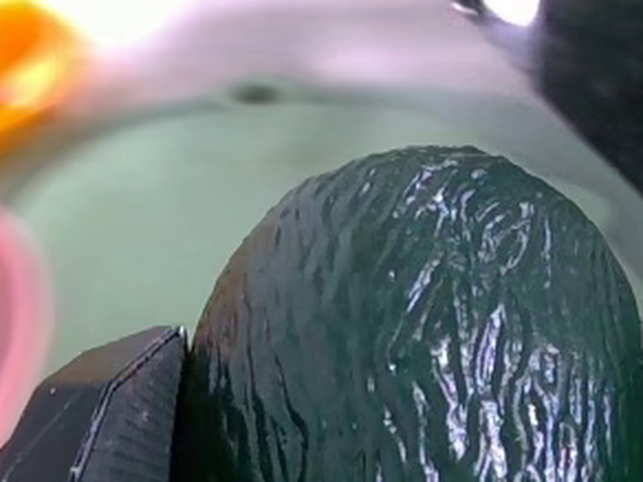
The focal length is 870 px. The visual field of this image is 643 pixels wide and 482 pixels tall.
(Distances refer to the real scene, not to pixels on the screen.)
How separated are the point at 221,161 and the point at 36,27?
0.393ft

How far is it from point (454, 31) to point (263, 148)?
0.19 metres

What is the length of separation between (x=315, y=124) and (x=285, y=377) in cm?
26.4

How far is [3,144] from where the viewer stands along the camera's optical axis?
320 millimetres

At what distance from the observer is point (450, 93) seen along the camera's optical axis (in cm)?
37.6

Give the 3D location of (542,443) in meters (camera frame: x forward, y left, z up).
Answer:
(0.076, -0.020, -0.018)

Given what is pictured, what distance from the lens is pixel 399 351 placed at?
8.0 centimetres

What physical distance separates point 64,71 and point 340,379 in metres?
0.30

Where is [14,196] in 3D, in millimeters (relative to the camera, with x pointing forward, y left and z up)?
(283, 99, 14)

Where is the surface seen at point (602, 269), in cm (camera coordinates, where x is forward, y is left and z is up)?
(9.6, -3.1, -0.3)

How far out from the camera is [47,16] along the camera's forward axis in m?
0.38

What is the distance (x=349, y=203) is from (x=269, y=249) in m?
0.01

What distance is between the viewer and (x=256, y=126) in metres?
0.34

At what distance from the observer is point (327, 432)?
0.250 ft

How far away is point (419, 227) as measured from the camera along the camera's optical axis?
0.09m

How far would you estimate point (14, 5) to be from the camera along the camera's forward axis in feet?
1.18

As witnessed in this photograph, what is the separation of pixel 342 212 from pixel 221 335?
0.02m

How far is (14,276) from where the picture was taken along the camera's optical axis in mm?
202
